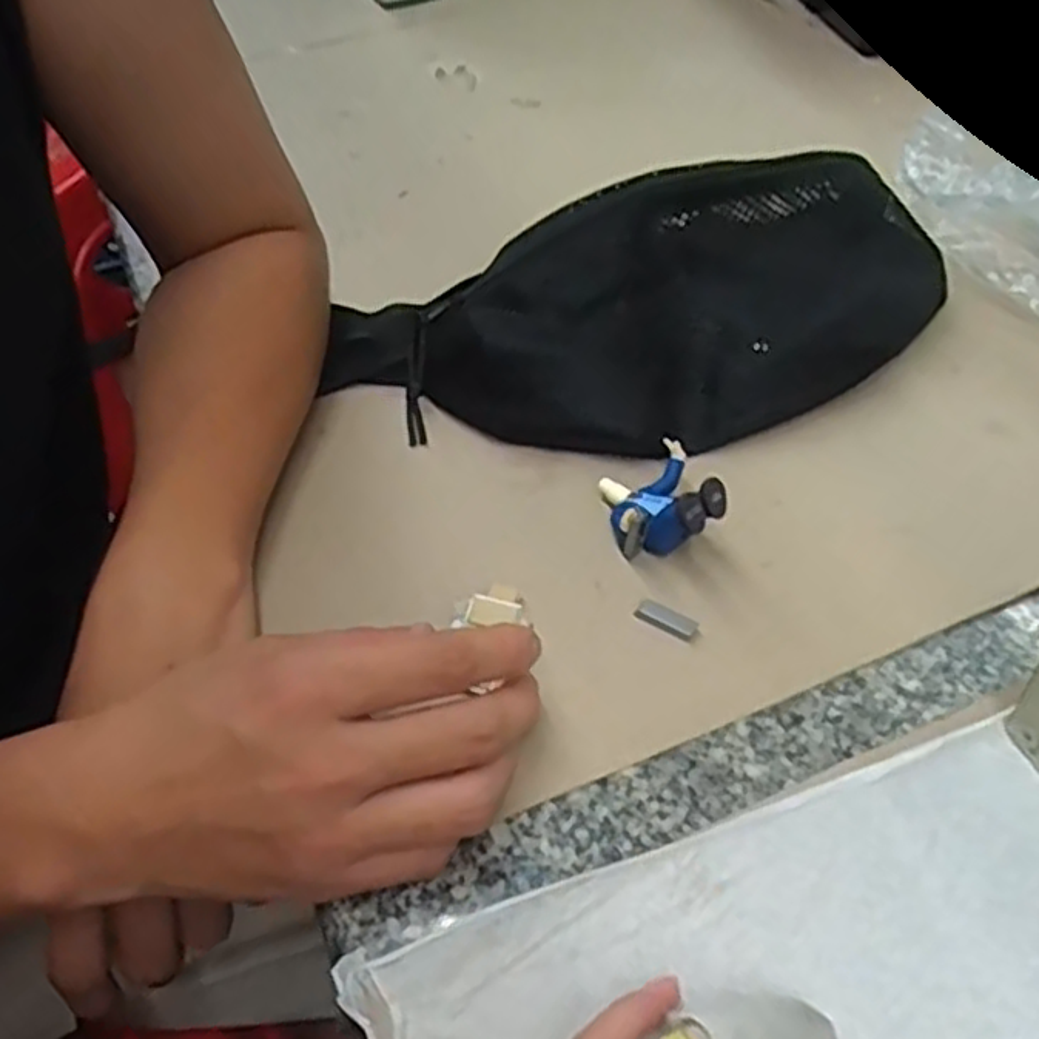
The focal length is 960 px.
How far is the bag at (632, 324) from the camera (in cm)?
46.6
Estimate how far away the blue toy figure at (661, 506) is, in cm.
39.5
